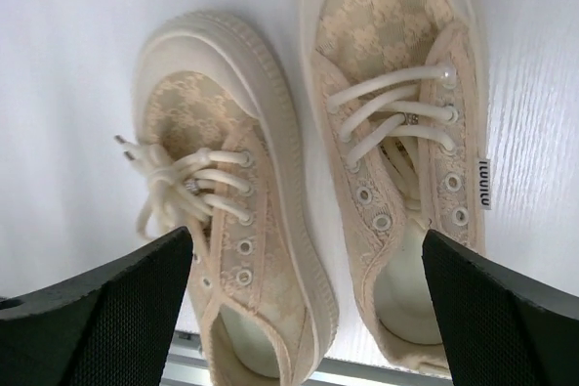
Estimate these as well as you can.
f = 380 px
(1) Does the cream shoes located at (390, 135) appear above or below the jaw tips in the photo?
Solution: above
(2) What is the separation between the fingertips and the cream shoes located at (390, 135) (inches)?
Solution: approx. 2.6 in
